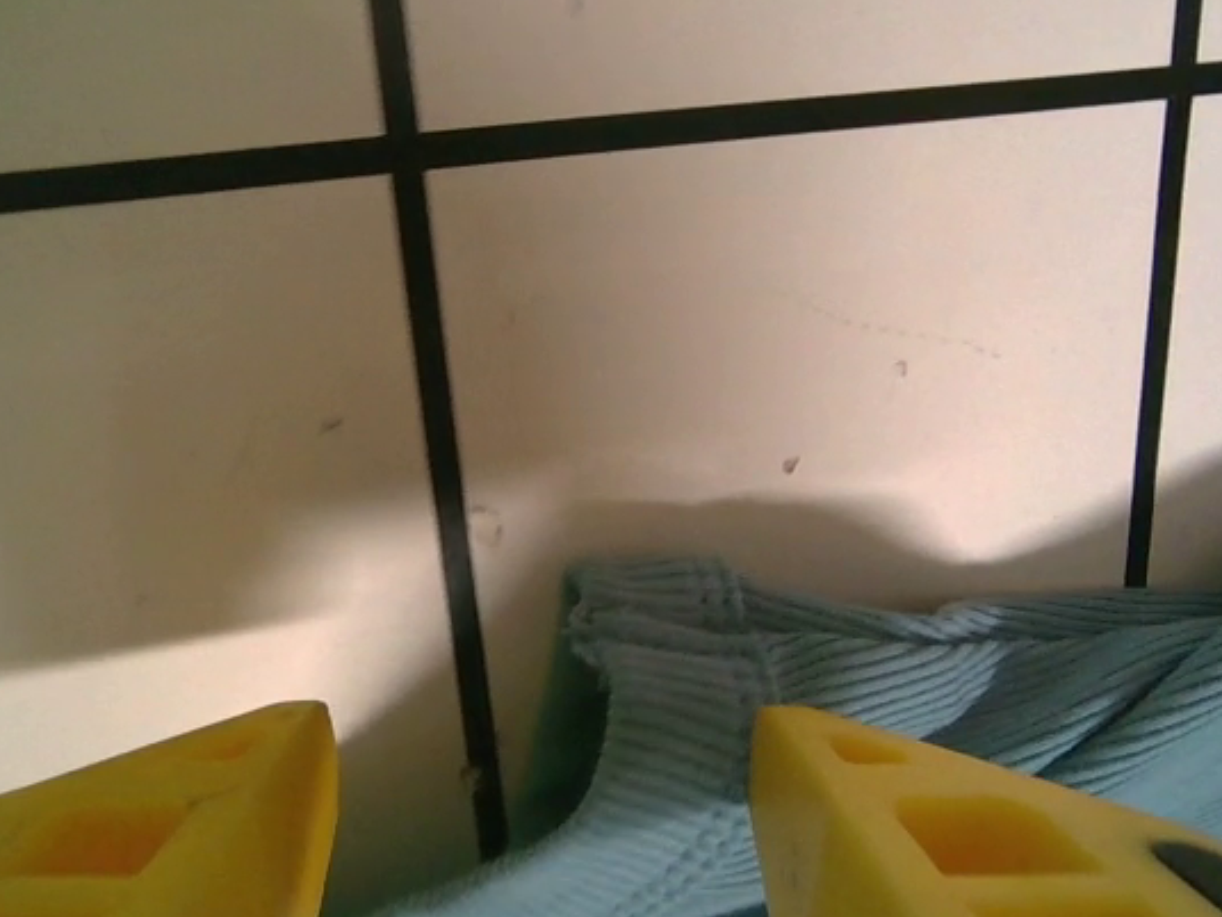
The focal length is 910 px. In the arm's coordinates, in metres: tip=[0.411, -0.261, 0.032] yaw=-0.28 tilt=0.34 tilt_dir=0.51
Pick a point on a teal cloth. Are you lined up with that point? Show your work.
Teal cloth: at (1122, 694)
Where the gripper would land: (500, 653)
Offset right in the picture ≈ 0.087 m
Offset up in the picture ≈ -0.012 m
Picture right, in the arm's axes = (cos(yaw), sin(yaw)) = (cos(-0.28), sin(-0.28)) = (0.961, -0.276)
Picture up, in the arm's axes = (-sin(yaw), cos(yaw)) = (0.276, 0.961)
Move = offset right × picture right + offset up × picture up = 0.087 × (0.961, -0.276) + (-0.012) × (0.276, 0.961) = (0.080, -0.036) m
New position = tip + move = (0.411, -0.261) + (0.080, -0.036) = (0.491, -0.297) m
Length of the move = √(0.080² + (-0.036)²) = 0.088 m
Lined up (within 0.02 m)? 0.088 ≥ 0.02, so no
